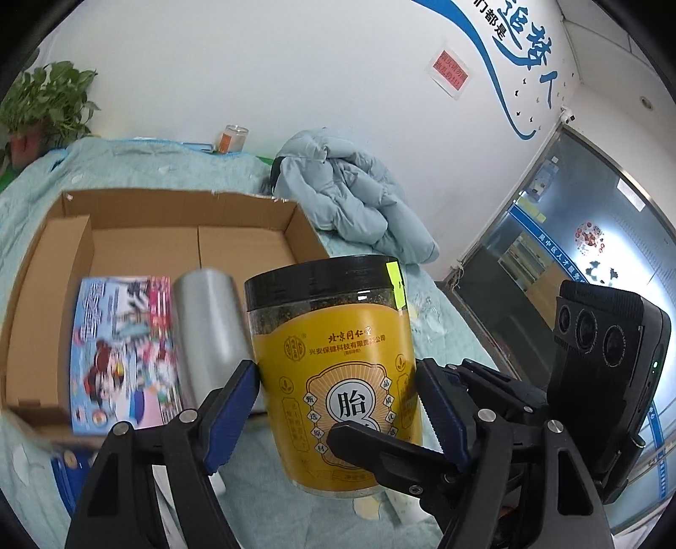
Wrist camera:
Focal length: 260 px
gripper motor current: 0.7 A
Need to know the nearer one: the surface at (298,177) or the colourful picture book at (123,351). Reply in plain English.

The surface at (298,177) and the colourful picture book at (123,351) differ in depth, and the closer of them is the colourful picture book at (123,351).

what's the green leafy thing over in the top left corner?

a potted plant

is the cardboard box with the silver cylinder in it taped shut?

no, it's open

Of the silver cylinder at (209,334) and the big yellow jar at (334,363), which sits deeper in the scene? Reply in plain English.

Checking the silver cylinder at (209,334) against the big yellow jar at (334,363), the farther from the camera turns out to be the silver cylinder.

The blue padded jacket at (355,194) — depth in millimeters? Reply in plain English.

The blue padded jacket at (355,194) is at a depth of 591 mm.

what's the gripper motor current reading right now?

the gripper motor current is 0.7 A.

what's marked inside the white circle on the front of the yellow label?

a black chinese character

